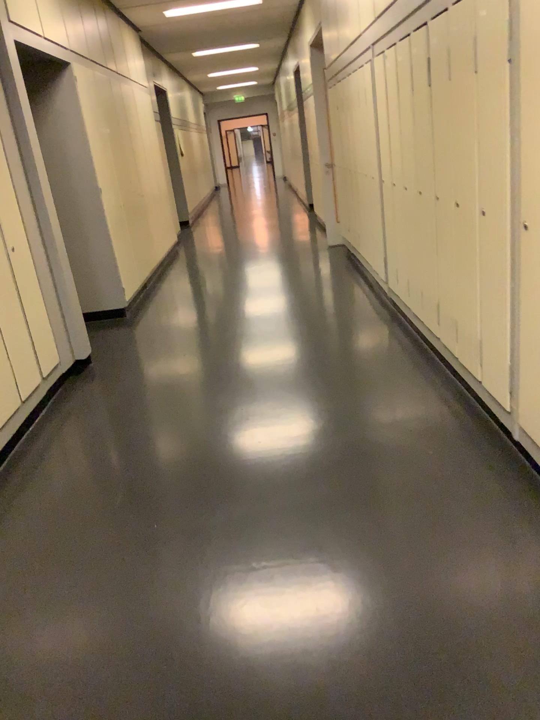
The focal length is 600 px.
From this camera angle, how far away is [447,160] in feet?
9.07

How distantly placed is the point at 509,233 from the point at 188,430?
1.81 metres

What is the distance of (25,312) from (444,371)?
2.45 m

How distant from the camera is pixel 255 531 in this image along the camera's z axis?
7.34 feet

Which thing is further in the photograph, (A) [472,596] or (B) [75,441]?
(B) [75,441]

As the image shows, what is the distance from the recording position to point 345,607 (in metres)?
1.82

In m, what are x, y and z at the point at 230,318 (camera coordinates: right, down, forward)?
(-0.32, -0.28, 4.95)

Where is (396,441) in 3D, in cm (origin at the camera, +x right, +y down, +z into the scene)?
(59, 41, 273)

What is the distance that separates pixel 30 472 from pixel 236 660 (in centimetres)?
162

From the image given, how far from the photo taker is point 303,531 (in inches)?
86.6

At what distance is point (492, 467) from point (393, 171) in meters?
2.14

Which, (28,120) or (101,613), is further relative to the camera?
(28,120)

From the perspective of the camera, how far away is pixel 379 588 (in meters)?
1.88

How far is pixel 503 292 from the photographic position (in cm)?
227

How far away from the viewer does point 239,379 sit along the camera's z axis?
367cm

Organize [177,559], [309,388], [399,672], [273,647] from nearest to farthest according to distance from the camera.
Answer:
[399,672] < [273,647] < [177,559] < [309,388]

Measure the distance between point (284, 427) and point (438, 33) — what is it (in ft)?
6.44

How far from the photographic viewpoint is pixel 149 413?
132 inches

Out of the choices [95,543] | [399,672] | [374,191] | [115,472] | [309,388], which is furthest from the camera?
[374,191]

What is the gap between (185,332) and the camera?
475 centimetres

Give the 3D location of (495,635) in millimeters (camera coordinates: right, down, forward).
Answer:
(627, 786, 1653)

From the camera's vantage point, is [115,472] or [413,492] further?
[115,472]

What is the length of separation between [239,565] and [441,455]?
1027 millimetres
